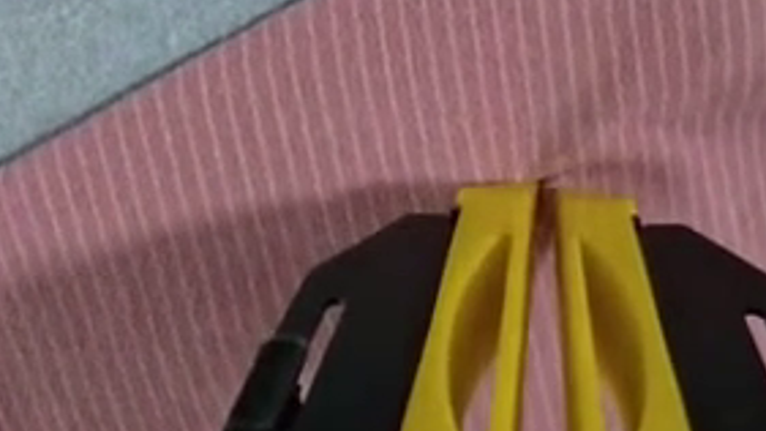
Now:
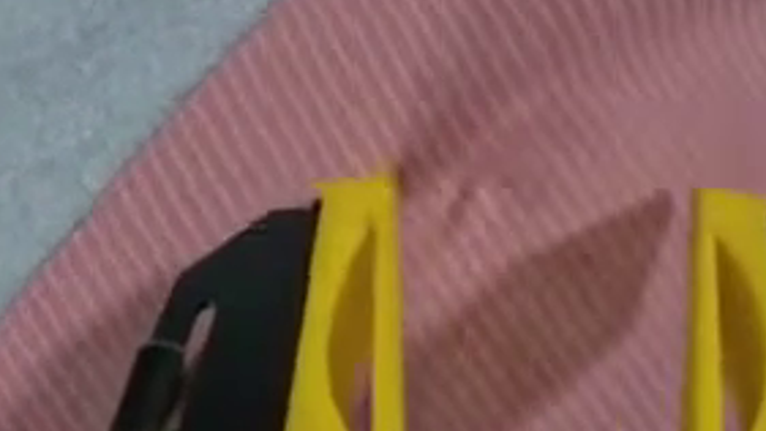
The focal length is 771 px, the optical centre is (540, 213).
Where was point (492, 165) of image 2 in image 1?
[572, 182]
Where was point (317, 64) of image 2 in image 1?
[448, 18]
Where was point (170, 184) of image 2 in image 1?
[255, 81]
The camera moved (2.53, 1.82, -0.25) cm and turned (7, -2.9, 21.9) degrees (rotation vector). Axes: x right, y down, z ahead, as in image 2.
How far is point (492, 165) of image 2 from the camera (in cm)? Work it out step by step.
In image 1: (572, 182)
Lens distortion: small
With the camera's turn undone = (572, 182) rotated by (-7, 2.9, -21.9) degrees = (614, 257)
Disparity in x = 614 - 492 = 122 px
Pixels from centre = 614 - 540 = 74 px
Depth = (focal length × move right - pixels from centre × move ahead) / disparity = (771 × 2.53 - 74 × (-0.25)) / 122 = (1950.63 - (-18.5)) / 122 = 1969.13 / 122 = 16.1 cm
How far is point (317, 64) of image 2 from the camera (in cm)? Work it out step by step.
In image 1: (448, 18)
Lens distortion: small
With the camera's turn undone = (448, 18) rotated by (-7, 2.9, -21.9) degrees = (441, 154)
Disparity in x = 441 - 317 = 124 px
Pixels from centre = 441 - 540 = -99 px
Depth = (focal length × move right - pixels from centre × move ahead) / disparity = (771 × 2.53 - (-99) × (-0.25)) / 124 = (1950.63 - 24.75) / 124 = 1925.88 / 124 = 15.5 cm
